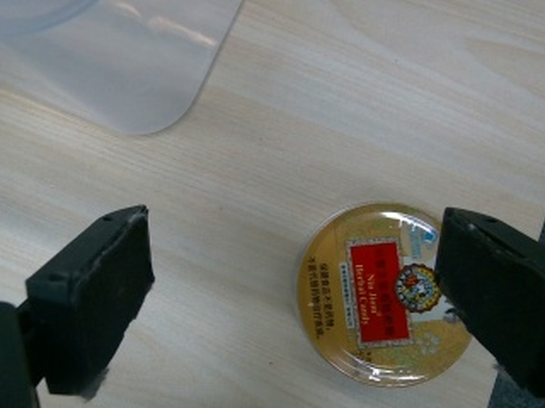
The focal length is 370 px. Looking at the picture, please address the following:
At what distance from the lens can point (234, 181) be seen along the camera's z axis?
17.4 cm

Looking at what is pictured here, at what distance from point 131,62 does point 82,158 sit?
0.054m

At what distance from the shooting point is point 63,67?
0.181m

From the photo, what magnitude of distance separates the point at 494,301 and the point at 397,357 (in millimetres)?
77

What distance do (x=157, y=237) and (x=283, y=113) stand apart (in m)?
0.084

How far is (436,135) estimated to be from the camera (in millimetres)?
177

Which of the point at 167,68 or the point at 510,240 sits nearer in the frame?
the point at 510,240

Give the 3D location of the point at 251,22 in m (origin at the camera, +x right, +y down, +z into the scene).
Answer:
(-0.011, -0.091, 0.184)

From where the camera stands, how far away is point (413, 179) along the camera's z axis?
174 mm

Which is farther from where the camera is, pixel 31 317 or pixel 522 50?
pixel 522 50

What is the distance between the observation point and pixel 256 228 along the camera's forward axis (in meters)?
0.171

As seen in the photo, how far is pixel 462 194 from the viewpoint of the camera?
6.82 inches

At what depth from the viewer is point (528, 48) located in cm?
18.2

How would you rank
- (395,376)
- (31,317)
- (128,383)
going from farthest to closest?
(128,383) > (395,376) > (31,317)

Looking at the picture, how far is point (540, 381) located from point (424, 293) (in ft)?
0.264

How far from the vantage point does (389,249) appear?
5.80 inches

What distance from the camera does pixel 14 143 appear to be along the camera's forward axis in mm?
177

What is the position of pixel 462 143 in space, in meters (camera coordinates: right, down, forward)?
(0.089, -0.028, 0.176)

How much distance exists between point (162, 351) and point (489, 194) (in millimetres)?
166

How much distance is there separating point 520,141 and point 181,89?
16.3cm

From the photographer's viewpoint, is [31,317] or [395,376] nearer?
[31,317]

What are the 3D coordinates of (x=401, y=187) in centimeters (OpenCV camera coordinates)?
(6.0, -0.8, 17.4)

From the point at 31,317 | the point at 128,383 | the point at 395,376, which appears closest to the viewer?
the point at 31,317
